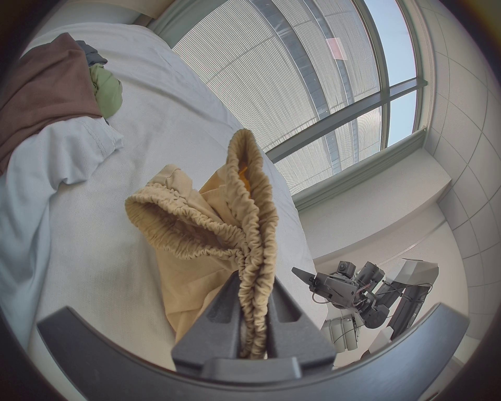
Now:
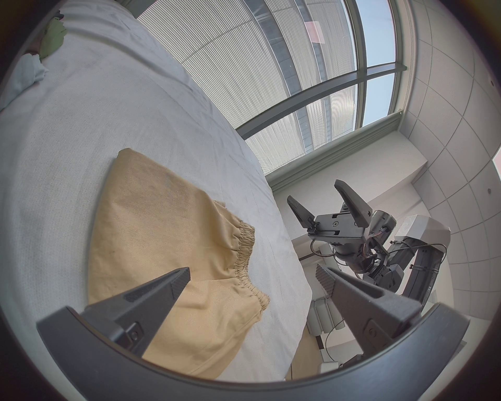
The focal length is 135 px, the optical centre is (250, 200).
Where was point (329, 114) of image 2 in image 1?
[356, 134]
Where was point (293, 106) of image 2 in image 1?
[323, 130]
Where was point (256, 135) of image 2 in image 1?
[287, 157]
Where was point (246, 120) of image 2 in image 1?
[277, 141]
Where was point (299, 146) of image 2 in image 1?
[327, 167]
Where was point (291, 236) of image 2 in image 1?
[313, 255]
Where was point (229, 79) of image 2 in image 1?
[262, 107]
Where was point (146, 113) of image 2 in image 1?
[210, 170]
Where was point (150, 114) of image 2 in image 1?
[212, 170]
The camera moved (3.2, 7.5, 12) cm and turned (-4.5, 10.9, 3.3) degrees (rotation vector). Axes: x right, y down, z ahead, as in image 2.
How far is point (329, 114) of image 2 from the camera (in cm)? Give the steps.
Match in image 1: (356, 134)
Lens distortion: too large to triangulate
Estimated depth ≈ 127.6 cm
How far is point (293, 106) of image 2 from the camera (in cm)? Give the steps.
Match in image 1: (323, 130)
Lens distortion: too large to triangulate
Estimated depth ≈ 109.3 cm
